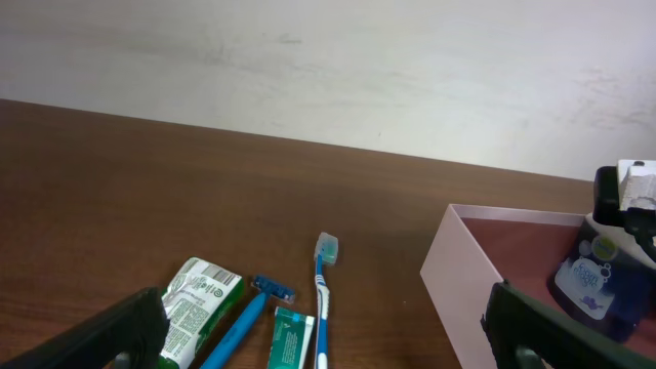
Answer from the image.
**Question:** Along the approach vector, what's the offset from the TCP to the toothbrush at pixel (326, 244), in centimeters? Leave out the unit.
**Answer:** 22.4

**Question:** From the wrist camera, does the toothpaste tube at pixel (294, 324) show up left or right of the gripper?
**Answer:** left

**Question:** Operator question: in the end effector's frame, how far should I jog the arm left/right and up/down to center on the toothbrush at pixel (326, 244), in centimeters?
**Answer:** left 0.3, down 14.4

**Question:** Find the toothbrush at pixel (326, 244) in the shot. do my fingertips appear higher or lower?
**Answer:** lower

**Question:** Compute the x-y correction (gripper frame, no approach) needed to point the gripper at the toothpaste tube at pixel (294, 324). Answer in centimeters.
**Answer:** left 2.8, down 14.9

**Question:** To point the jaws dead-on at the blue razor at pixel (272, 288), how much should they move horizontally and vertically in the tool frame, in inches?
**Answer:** left 2.0, down 5.6

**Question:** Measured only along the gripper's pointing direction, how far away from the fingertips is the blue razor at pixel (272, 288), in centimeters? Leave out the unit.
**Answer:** 15.7

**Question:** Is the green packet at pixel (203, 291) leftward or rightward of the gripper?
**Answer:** left

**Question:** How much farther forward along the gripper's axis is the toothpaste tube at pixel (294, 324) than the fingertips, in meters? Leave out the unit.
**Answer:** 0.123

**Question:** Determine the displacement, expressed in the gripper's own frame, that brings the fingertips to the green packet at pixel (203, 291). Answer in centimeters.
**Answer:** left 9.7, down 11.5, forward 12.4

